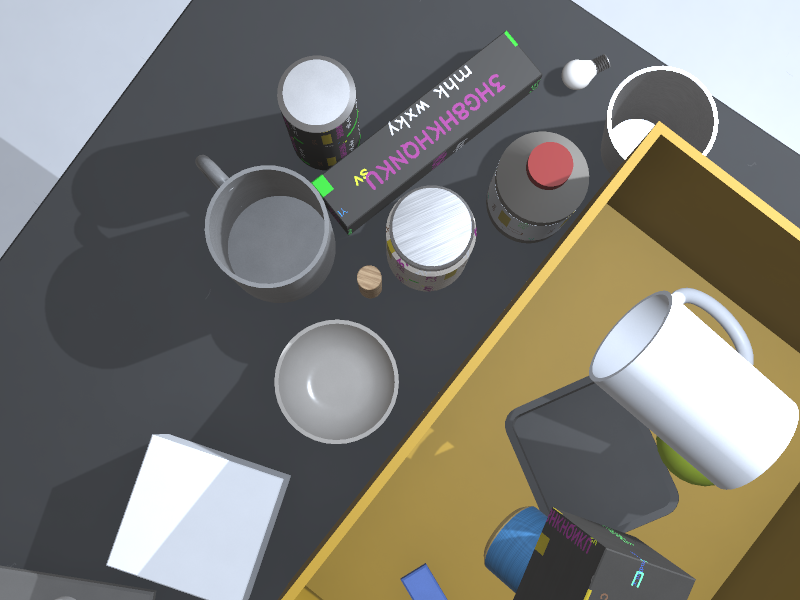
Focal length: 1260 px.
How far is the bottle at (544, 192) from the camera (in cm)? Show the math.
Physical span ≈ 6.1 cm
Edges: (499, 162), (573, 212)
Span in the image = sqrt((573 - 499)^2 + (212 - 162)^2) = 89 px
Depth = focal length * physical span / span in the image = 1260 * 6.1 / 89 = 86.4 cm
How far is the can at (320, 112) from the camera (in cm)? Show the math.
Physical span ≈ 5.0 cm
Edges: (285, 124), (356, 100)
Span in the image = sqrt((356 - 285)^2 + (124 - 100)^2) = 75 px
Depth = focal length * physical span / span in the image = 1260 * 5.0 / 75 = 84.0 cm
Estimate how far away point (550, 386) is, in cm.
95.7
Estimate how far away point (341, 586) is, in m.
0.942
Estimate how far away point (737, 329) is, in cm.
81.8
